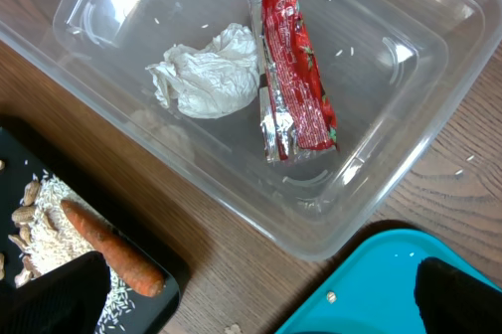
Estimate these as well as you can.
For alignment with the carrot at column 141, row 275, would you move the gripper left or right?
Left.
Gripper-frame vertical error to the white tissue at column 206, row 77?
18 millimeters up.
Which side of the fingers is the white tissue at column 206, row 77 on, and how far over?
43 millimeters left.
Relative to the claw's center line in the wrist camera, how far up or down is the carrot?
151 millimeters down.
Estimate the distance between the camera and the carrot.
About 288 millimeters.
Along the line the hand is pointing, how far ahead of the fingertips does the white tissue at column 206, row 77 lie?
About 179 millimeters.
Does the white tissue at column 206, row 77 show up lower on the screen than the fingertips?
No.
